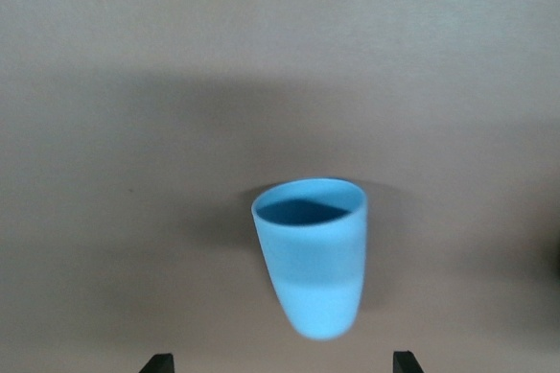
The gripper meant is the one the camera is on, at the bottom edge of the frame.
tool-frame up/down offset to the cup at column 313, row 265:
Up by 2cm.
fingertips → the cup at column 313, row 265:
10cm.
